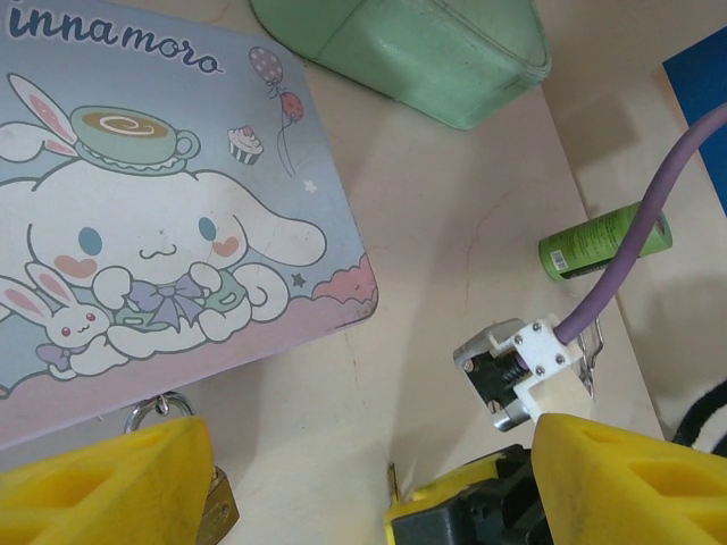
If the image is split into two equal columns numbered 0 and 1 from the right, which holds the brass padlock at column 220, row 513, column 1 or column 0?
column 1

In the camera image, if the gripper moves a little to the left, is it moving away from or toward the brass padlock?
toward

